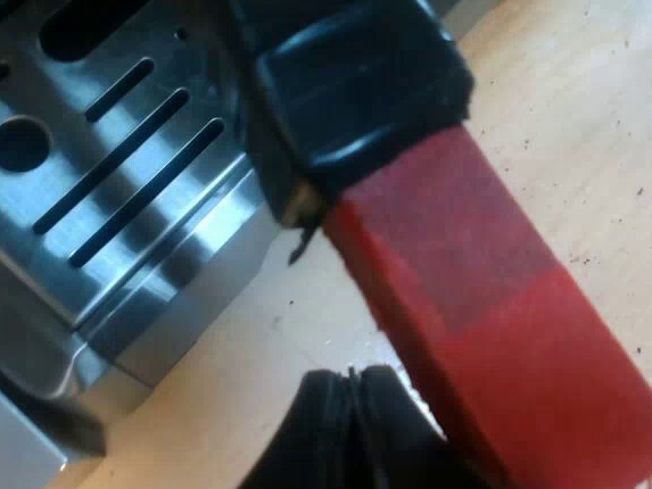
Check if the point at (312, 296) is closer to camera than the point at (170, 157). no
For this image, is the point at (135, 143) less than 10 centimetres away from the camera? no
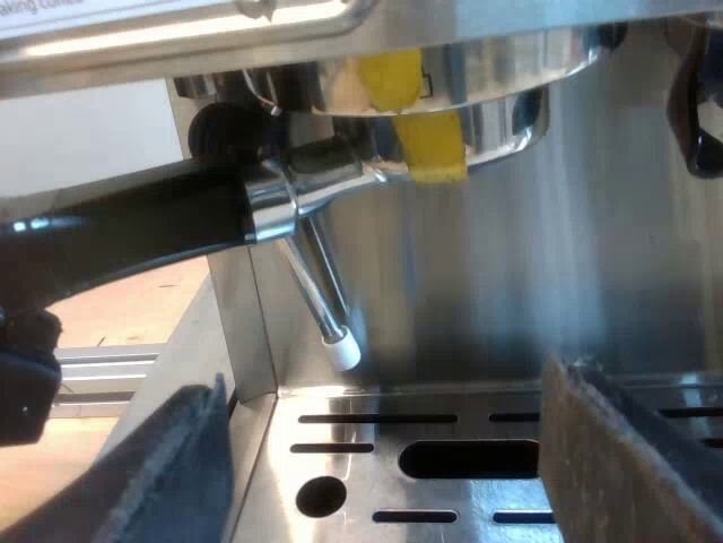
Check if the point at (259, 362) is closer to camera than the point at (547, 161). no
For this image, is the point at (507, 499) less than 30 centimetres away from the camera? yes
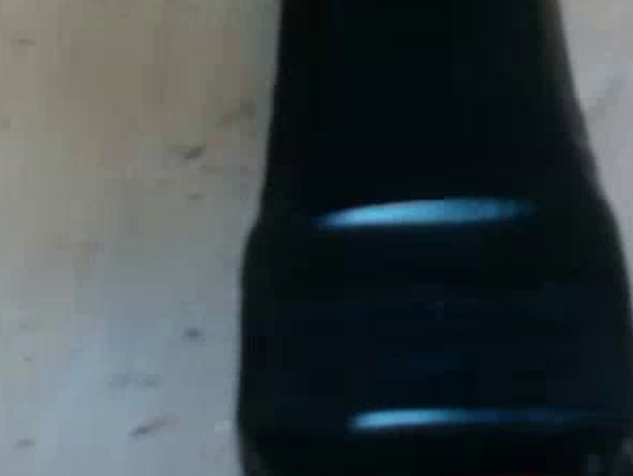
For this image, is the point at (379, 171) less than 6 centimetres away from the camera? no
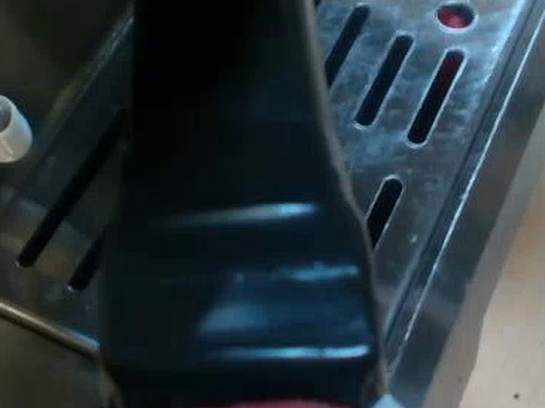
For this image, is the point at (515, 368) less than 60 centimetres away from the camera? yes
